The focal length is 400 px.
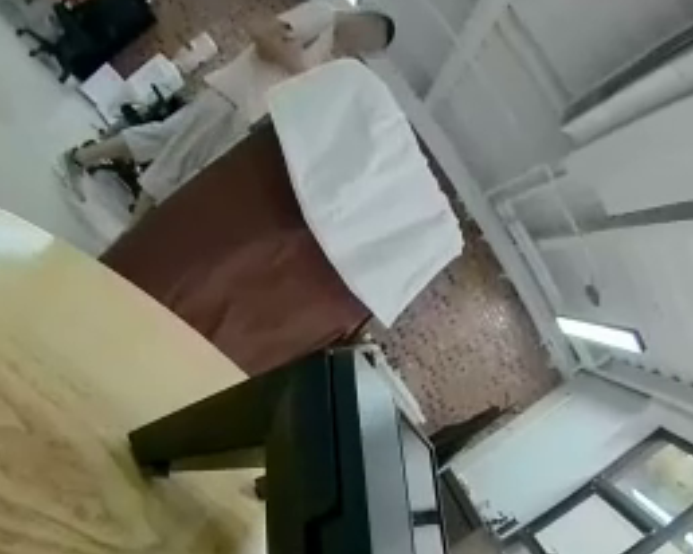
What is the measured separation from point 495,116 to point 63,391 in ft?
13.485

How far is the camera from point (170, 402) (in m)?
0.204

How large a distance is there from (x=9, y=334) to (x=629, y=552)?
137.80 inches

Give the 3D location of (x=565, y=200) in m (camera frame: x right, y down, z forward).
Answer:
(1.770, -0.713, 3.240)

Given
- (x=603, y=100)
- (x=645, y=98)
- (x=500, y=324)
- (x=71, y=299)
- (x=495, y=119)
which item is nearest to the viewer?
(x=71, y=299)

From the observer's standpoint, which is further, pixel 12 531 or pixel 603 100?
pixel 603 100

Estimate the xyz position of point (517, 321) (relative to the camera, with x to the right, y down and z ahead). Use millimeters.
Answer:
(1916, 426, 4393)

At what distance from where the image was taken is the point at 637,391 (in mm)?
3364

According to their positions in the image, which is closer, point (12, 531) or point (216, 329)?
point (12, 531)

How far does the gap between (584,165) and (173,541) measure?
2.988 metres

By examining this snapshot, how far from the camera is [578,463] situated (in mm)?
3068

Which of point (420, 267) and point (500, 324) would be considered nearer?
point (420, 267)

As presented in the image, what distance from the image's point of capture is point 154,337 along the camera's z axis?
24.1 centimetres

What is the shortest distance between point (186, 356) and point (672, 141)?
2.395m

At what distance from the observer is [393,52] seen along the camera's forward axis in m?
4.427

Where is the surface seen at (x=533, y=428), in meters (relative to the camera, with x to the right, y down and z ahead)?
(2.065, 1.555, 3.945)

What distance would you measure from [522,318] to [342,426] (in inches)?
186.58

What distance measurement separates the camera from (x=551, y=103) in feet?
9.628

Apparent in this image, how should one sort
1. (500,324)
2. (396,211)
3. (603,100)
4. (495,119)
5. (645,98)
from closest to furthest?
(396,211) < (645,98) < (603,100) < (495,119) < (500,324)

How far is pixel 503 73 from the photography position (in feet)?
10.639

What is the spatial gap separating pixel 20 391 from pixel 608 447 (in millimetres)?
4151

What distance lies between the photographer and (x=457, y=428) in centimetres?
392.8

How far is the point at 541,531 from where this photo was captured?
9.506 ft
